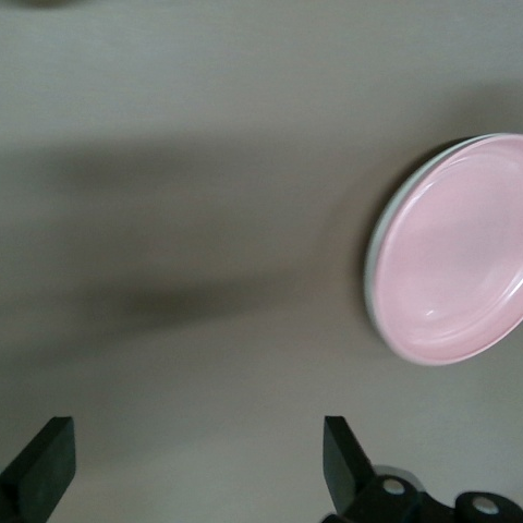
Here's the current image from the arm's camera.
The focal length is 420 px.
Question: Is the pale plate at (375,263) positioned less than 10 cm from the arm's fingertips? Return a boolean.
Answer: false

